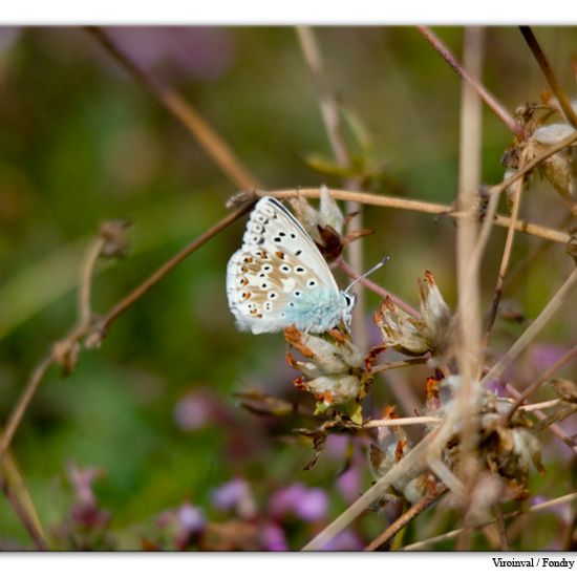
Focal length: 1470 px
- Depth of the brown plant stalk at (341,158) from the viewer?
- 8.3 inches.
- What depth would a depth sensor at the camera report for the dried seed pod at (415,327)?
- 6.4 inches.
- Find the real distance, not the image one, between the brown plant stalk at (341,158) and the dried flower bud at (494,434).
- 2.7 inches.
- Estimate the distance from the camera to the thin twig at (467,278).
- 6.3 inches.
